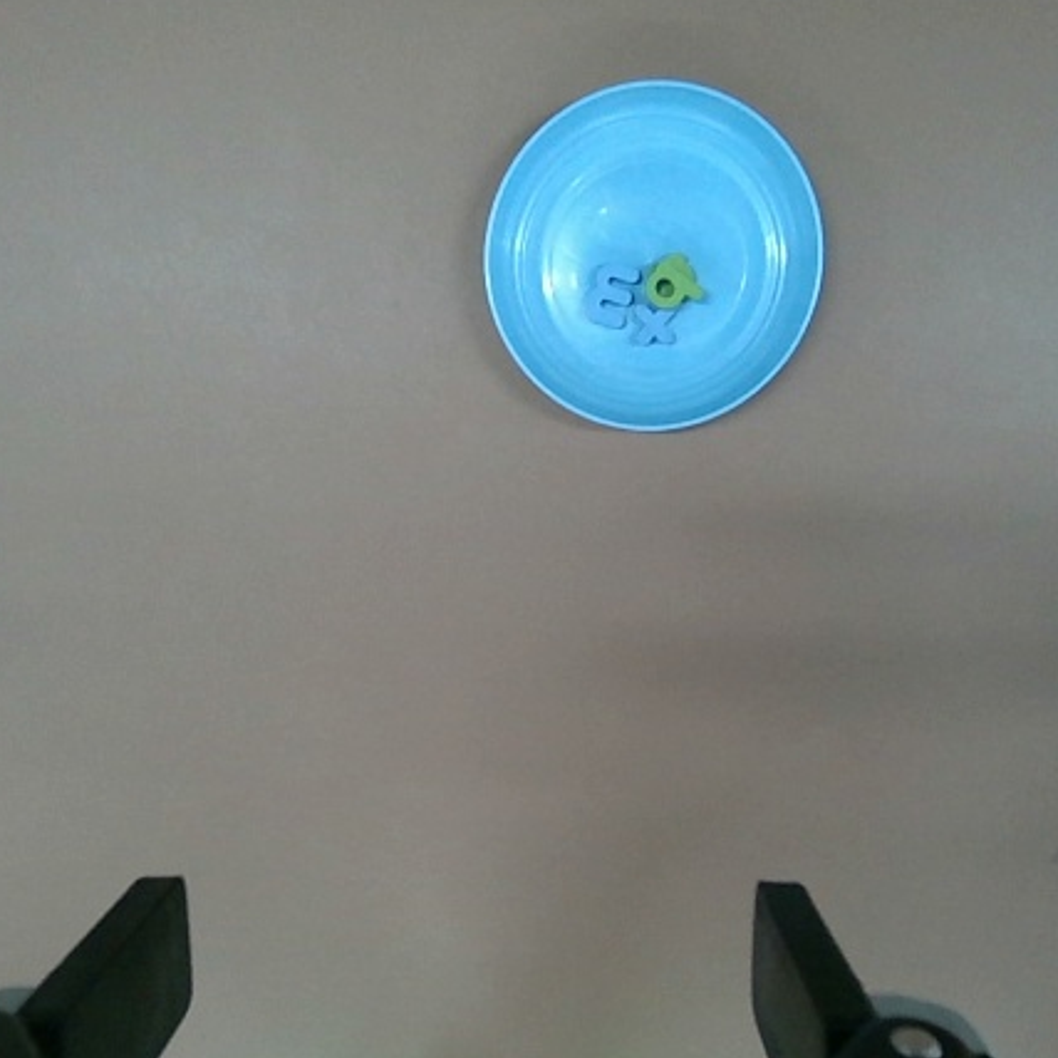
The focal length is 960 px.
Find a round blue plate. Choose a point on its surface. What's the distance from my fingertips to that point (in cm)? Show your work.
Where the fingertips would meet: at (470, 936), depth ≈ 16.4 cm
Round blue plate: at (657, 167), depth ≈ 57.0 cm
Ahead = object depth - fingertip depth = 57.0 - 16.4 = 40.6 cm
Right of the fingertips ≈ 8.6 cm
Down from the fingertips ≈ -30.4 cm
Distance = √(ahead² + right² + down²) = √(40.6² + 8.6² + (-30.4)²) = 51.4 cm
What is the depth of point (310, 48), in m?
0.571
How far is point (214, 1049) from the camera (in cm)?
71.0
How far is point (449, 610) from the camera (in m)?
0.638
